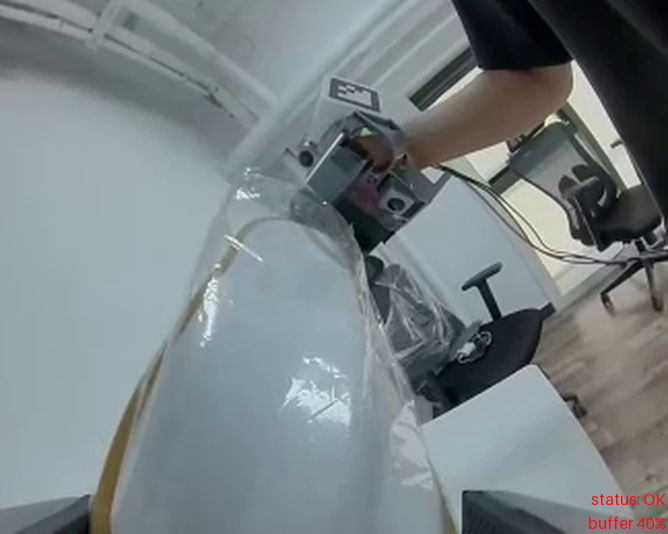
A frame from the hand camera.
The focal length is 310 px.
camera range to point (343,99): 0.29 metres.
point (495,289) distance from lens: 1.97 metres.
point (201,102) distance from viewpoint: 2.37 metres.
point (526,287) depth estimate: 1.96 metres.
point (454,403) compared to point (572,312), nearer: Point (454,403).
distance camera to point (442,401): 1.25 metres.
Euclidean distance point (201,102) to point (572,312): 3.08 metres.
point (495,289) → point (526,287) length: 0.22 metres.
